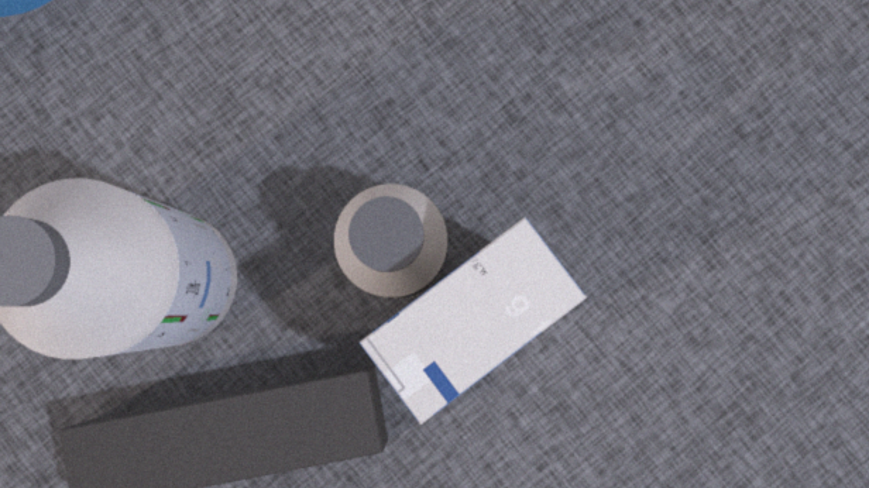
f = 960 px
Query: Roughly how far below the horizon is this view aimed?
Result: 86 degrees
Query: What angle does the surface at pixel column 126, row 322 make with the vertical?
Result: 30 degrees
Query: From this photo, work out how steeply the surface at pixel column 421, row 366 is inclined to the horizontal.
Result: 0 degrees
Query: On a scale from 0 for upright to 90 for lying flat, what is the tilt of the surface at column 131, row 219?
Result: 30 degrees
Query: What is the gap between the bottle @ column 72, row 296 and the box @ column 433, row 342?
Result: 0.080 meters
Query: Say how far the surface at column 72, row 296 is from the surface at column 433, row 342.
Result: 0.128 meters
